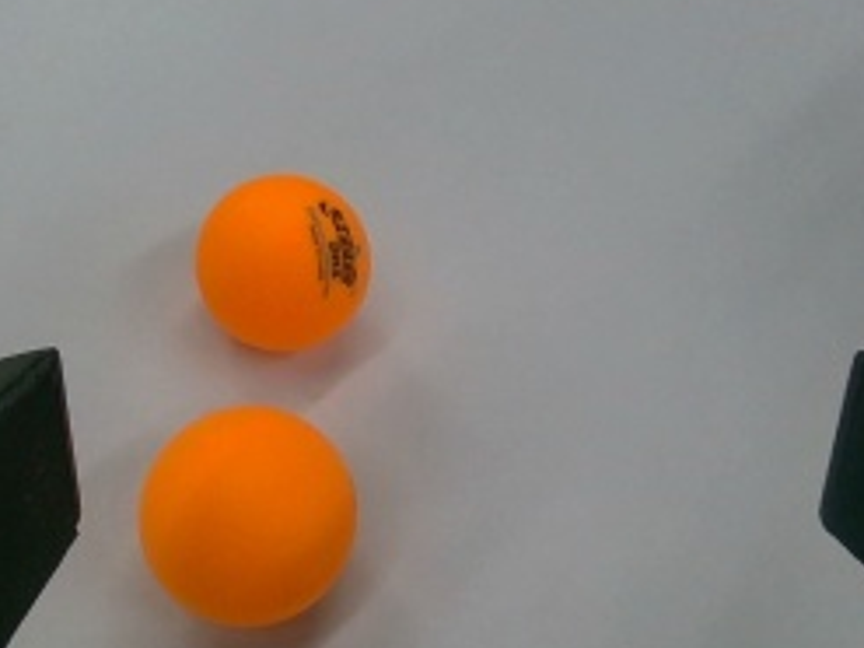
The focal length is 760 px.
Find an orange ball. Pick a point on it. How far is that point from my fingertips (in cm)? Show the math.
Where the fingertips would meet: pixel (432, 415), depth ≈ 11.4 cm
Orange ball: pixel (246, 495), depth ≈ 12.9 cm
Ahead = object depth − fingertip depth = 12.9 − 11.4 = 1.5 cm
Right of the fingertips ≈ -3.0 cm
Down from the fingertips ≈ 1.5 cm
Straight-line distance = √(ahead² + right² + down²) = √(1.5² + (-3.0)² + 1.5²) = 3.7 cm
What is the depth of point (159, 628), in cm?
14.8
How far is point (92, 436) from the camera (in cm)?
16.7
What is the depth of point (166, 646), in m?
0.147
